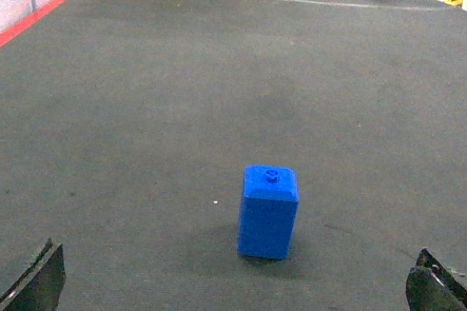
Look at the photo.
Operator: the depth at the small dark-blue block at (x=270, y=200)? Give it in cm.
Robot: approx. 34 cm
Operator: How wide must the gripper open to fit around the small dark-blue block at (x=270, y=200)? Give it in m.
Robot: approx. 0.04 m
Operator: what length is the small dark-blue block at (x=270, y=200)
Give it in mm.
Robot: approx. 81 mm
